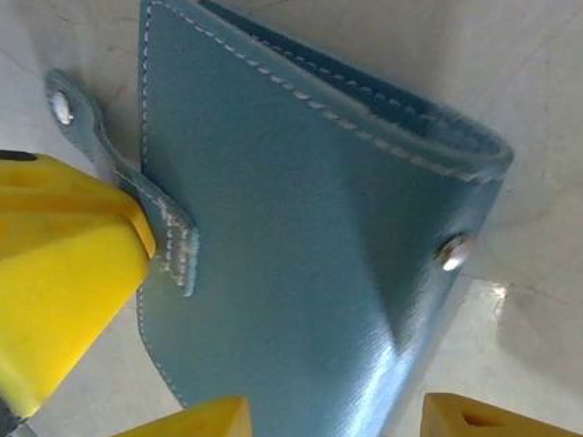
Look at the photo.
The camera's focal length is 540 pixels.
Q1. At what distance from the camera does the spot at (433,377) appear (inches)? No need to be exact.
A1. 4

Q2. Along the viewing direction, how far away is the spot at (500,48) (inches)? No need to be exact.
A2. 3

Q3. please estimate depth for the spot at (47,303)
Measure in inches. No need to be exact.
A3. 4

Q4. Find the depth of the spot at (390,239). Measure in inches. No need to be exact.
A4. 3

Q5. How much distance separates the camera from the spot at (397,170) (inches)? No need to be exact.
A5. 3

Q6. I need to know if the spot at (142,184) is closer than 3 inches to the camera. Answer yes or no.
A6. no

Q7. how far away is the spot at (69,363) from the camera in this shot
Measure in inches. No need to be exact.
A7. 4

